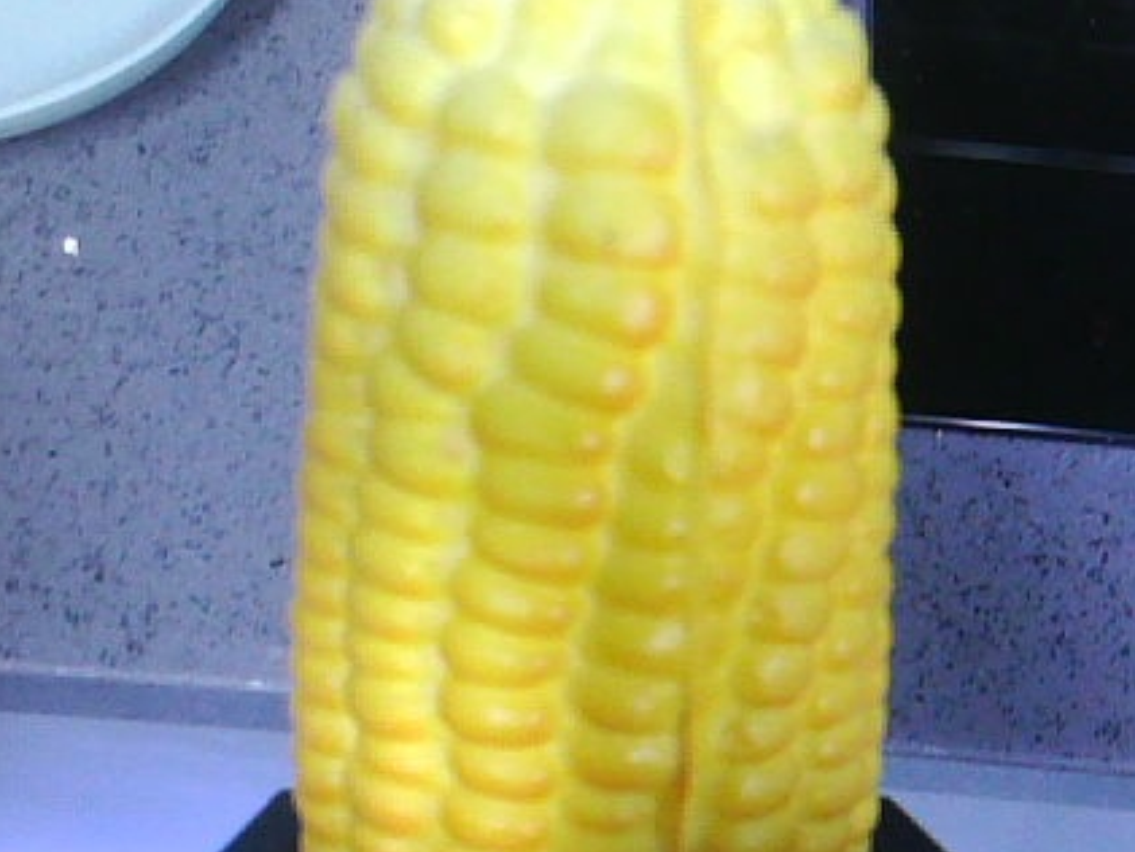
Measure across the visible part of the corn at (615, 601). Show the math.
True size ≈ 4.2 cm
Edges: (297, 601), (888, 601)
Size in the image = 888 - 297 = 591 px
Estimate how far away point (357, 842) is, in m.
0.09
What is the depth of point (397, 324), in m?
0.09
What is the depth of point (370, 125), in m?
0.09
